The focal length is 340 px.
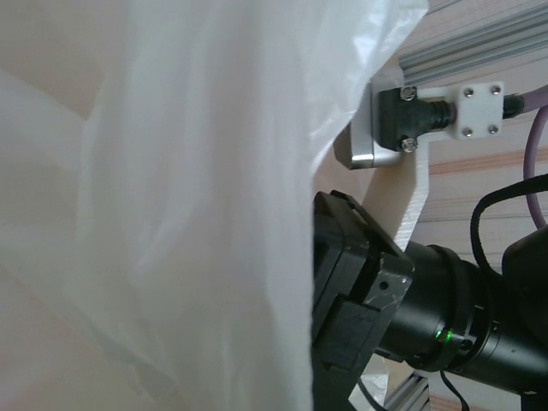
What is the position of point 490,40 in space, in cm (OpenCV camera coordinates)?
(46.1, -34.2, 69.3)

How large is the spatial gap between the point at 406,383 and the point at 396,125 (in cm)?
69.9

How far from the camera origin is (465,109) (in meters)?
0.122

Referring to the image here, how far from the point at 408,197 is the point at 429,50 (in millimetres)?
774

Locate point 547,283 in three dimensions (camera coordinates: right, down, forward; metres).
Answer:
(0.112, 0.033, 0.134)

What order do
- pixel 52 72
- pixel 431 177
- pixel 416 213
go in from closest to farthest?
pixel 416 213 → pixel 52 72 → pixel 431 177

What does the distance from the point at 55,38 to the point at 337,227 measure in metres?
0.224

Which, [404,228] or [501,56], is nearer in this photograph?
[404,228]

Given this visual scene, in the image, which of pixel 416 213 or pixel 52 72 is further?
pixel 52 72

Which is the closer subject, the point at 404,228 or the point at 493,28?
the point at 404,228

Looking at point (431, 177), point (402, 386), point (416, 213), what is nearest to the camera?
point (416, 213)

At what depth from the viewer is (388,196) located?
0.146 m

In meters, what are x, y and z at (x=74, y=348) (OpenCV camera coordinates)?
(-0.125, 0.093, 0.210)

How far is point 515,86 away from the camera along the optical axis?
67.4 cm

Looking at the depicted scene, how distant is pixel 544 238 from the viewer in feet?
0.449

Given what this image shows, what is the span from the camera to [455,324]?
0.464 feet

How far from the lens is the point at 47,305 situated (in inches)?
7.91

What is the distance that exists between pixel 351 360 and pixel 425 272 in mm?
55

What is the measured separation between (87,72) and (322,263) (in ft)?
0.713

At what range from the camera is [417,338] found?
0.145 m

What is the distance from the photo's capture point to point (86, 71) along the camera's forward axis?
0.757 feet

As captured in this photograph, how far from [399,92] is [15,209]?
21.4 centimetres

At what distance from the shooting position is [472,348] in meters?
0.145
